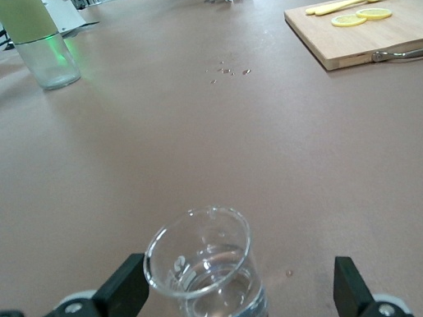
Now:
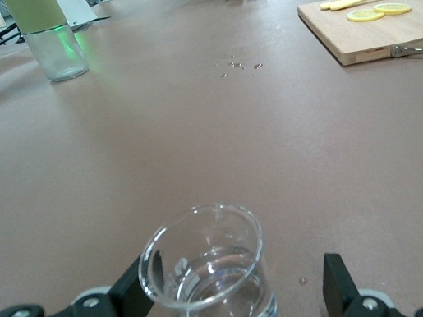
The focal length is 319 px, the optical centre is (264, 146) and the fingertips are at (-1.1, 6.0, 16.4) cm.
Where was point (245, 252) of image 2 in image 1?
[236, 249]
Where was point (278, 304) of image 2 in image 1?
[268, 294]
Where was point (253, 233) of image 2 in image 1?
[243, 232]
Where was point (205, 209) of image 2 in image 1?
[200, 212]
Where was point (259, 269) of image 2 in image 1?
[249, 263]
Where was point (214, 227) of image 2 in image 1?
[208, 228]
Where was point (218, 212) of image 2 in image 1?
[212, 214]
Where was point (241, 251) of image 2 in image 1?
[233, 248]
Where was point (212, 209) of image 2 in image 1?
[206, 212]
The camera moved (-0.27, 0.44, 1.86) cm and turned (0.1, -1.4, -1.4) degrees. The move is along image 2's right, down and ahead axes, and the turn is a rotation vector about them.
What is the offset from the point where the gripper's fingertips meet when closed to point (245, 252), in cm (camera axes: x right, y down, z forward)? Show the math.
In image 1: (236, 249)
Lens distortion: small
Corrected for the turn = (236, 249) rotated by (-0.1, 1.4, 1.4) degrees = (241, 249)
Shift in x = 241 - 245 = -4 px, too small to triangulate
Depth by eye: about 15.1 cm
Right of the camera = (x - centre x) * depth / focal length = (245 - 264) * 15.1 / 319 = -0.9 cm
Down from the camera = (y - centre y) * depth / focal length = (252 - 146) * 15.1 / 319 = 5.0 cm
Offset = (right, down, depth) - fingertips = (-0.9, 5.0, 15.1) - (-1.1, 6.0, 16.4) = (0.2, -1.0, -1.3) cm
If I closed now, would that point be between the fingertips? maybe
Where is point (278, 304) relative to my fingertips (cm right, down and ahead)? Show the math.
In image 1: (268, 294)
Lens distortion: small
Corrected for the turn = (268, 294) rotated by (-0.1, 1.4, 1.4) degrees = (272, 295)
Shift in y = 295 - 304 = -9 px, too small to triangulate
Depth by eye: about 15.8 cm
Right of the camera = (x - centre x) * depth / focal length = (278 - 264) * 15.8 / 319 = 0.7 cm
Down from the camera = (y - centre y) * depth / focal length = (304 - 146) * 15.8 / 319 = 7.8 cm
Offset = (right, down, depth) - fingertips = (0.7, 7.8, 15.8) - (-1.1, 6.0, 16.4) = (1.8, 1.8, -0.6) cm
If I closed now, would that point be between the fingertips? no
